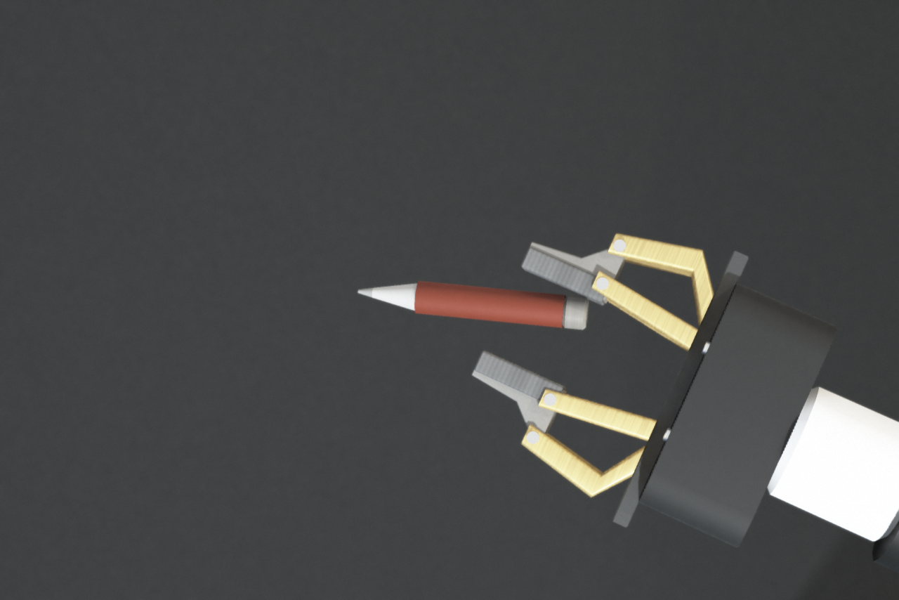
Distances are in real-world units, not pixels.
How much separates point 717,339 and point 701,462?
44mm

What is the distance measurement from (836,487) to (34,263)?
128.4 cm

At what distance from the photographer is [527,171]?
1.736 metres

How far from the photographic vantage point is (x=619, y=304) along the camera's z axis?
60.2cm

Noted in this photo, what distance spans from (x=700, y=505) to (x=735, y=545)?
2.1cm

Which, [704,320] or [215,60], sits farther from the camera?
[215,60]

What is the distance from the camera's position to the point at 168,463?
172.7 cm

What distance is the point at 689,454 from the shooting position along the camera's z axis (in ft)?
1.943

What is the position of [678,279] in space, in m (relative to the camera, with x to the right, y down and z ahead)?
(0.237, -0.021, 1.734)

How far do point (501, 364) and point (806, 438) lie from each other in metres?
0.111

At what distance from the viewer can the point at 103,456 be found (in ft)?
5.664

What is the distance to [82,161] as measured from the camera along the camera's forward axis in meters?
1.734

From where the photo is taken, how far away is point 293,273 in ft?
5.682

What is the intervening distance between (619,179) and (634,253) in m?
1.143

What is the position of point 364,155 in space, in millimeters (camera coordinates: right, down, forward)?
(-88, -150, 1735)

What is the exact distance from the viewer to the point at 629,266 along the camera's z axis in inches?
68.26

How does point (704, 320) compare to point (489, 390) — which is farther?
point (489, 390)

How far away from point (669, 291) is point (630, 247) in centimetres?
114.2

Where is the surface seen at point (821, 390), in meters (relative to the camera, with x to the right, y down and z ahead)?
(0.133, 0.032, 0.597)

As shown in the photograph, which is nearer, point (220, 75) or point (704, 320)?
point (704, 320)

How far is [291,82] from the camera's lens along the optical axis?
5.698ft
